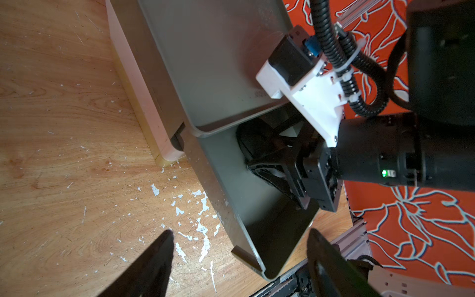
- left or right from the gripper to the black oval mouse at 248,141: Right
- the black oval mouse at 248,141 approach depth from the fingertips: 5.4 in
